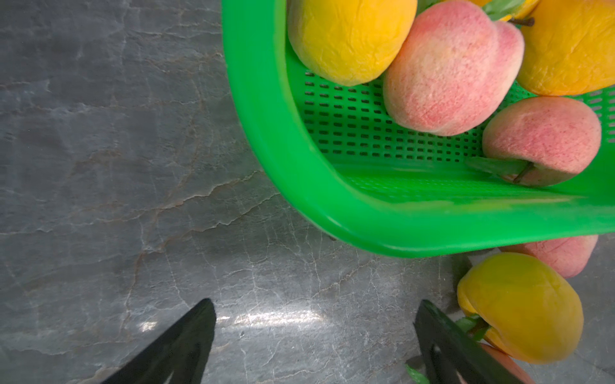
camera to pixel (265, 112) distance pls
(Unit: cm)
5.9
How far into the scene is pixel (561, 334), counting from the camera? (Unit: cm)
14.4
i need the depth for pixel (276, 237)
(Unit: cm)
15.2
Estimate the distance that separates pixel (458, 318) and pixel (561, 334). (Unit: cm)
7.7
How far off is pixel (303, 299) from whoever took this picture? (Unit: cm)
15.9
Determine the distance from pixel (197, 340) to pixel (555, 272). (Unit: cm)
23.8
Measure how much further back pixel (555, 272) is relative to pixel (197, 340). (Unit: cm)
7.1
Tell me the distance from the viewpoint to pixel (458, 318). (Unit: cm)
21.2
